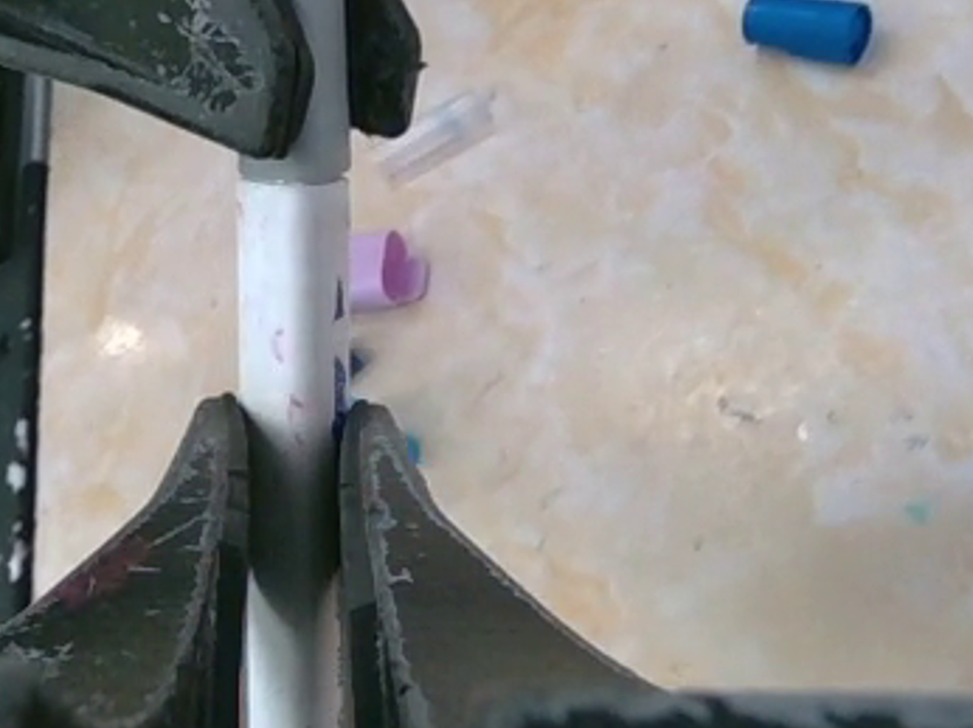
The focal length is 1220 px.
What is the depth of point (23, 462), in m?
0.43
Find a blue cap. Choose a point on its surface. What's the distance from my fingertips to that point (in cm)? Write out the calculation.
Where the fingertips would meet: at (308, 435), depth ≈ 14.9 cm
Blue cap: at (808, 26), depth ≈ 32.2 cm
Ahead = object depth − fingertip depth = 32.2 − 14.9 = 17.3 cm
Right of the fingertips ≈ 12.8 cm
Down from the fingertips ≈ -8.4 cm
Total distance = √(ahead² + right² + down²) = √(17.3² + 12.8² + (-8.4)²) = 23.1 cm
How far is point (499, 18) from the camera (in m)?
0.40
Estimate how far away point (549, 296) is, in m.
0.34
